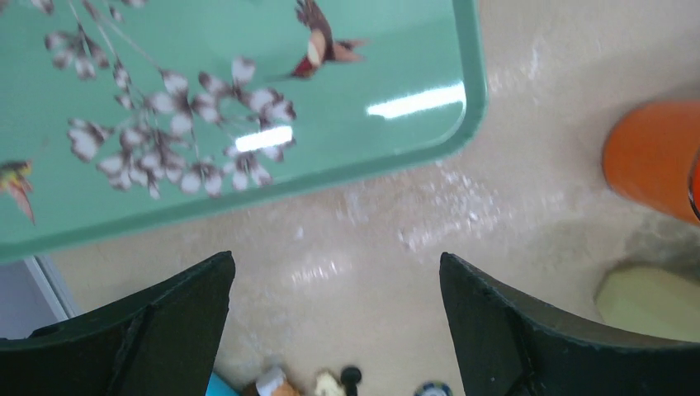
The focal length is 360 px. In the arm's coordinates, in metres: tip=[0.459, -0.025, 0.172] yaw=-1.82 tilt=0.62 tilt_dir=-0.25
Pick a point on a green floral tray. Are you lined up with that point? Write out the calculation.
Green floral tray: pixel (193, 109)
Going straight down, the gripper lands at: (343, 189)
Error right in the picture: about -0.115 m
Error up in the picture: about 0.064 m
Picture right, in the arm's axes = (cos(yaw), sin(yaw)) = (cos(-1.82), sin(-1.82)) = (-0.247, -0.969)
Picture up, in the arm's axes = (-sin(yaw), cos(yaw)) = (0.969, -0.247)
Move = error right * picture right + error up * picture up = -0.115 * (-0.247, -0.969) + 0.064 * (0.969, -0.247) = (0.090, 0.096) m
Goal = tip + move = (0.459, -0.025) + (0.090, 0.096) = (0.549, 0.071) m
Length of the move = sqrt(0.090^2 + 0.096^2) = 0.132 m
Lined up (within 0.02 m)? 0.132 >= 0.02, so no
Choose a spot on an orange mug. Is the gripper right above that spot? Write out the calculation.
Orange mug: pixel (652, 144)
Going straight down, the gripper lands at: (343, 189)
Error right in the picture: about 0.217 m
Error up in the picture: about 0.043 m
Picture right, in the arm's axes = (cos(yaw), sin(yaw)) = (cos(-1.82), sin(-1.82)) = (-0.247, -0.969)
Picture up, in the arm's axes = (-sin(yaw), cos(yaw)) = (0.969, -0.247)
Move = error right * picture right + error up * picture up = 0.217 * (-0.247, -0.969) + 0.043 * (0.969, -0.247) = (-0.012, -0.221) m
Goal = tip + move = (0.459, -0.025) + (-0.012, -0.221) = (0.447, -0.246) m
Length of the move = sqrt((-0.012)^2 + (-0.221)^2) = 0.221 m
Lined up (within 0.02 m)? 0.221 >= 0.02, so no
